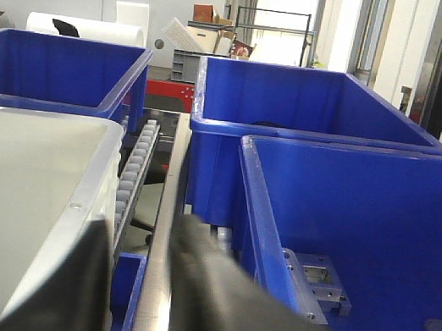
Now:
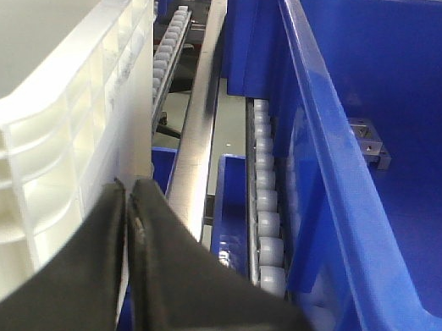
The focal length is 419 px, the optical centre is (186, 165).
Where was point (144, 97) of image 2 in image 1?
hidden
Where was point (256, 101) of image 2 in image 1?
[219, 229]
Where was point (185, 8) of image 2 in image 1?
[154, 122]
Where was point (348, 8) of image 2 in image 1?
[302, 156]
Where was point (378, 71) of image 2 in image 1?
[333, 210]
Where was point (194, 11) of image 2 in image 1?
[162, 124]
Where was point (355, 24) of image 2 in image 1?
[309, 169]
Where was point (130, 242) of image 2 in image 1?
on the gripper
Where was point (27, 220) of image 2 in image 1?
out of view
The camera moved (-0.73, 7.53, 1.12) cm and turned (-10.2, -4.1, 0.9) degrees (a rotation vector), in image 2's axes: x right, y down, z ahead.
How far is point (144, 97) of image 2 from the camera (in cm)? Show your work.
Same point in image 1: hidden, so can't triangulate
Depth by eye ≈ 38.9 cm
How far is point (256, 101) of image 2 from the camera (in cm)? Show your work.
Same point in image 1: (219, 229)
Lens distortion: small
Without the rotation = (219, 229) rotated by (10.2, 4.1, -0.9) degrees = (249, 153)
Parallax in y = 153 − 101 = 52 px
Pixels from centre = 153 − 165 = -12 px
Depth = (focal length × move down − pixels from centre × move ahead) / parallax = (419 × 7.53 − (-12) × 1.12) / 52 = (3155.07 − (-13.44)) / 52 = 3168.51 / 52 = 60.9 cm
